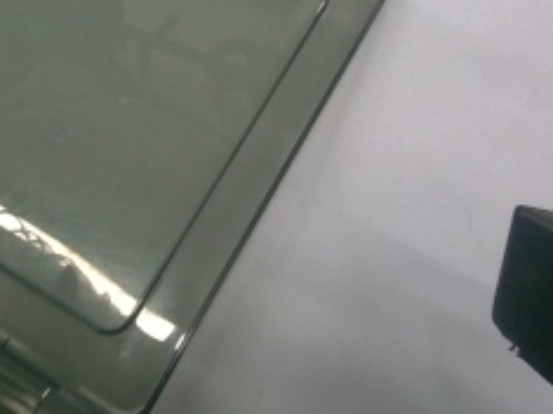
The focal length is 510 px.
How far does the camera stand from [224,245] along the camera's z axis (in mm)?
133

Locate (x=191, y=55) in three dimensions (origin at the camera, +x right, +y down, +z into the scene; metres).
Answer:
(-0.024, -0.043, 0.141)

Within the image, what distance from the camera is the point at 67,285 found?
0.421 ft

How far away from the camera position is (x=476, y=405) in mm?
130

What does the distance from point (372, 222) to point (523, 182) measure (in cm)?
3.9

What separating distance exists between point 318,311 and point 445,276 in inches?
1.28

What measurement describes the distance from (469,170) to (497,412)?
5.8 centimetres

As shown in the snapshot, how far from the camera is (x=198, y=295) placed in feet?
0.43

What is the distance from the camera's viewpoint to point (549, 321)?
0.293ft

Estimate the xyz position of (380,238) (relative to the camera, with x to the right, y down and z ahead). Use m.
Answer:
(0.025, 0.008, 0.135)

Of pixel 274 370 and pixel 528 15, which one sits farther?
pixel 528 15

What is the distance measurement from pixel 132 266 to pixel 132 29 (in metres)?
0.07

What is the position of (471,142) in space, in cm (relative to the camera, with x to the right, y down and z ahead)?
(4.9, -1.7, 14.1)

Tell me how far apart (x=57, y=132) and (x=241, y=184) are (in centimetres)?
5.4

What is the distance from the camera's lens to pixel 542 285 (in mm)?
90

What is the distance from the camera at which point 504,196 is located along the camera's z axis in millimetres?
139

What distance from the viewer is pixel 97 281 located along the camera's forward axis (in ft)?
0.42

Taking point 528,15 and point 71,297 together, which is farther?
point 528,15

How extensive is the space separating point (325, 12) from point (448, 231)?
0.07 metres

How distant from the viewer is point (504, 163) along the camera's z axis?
14.0cm
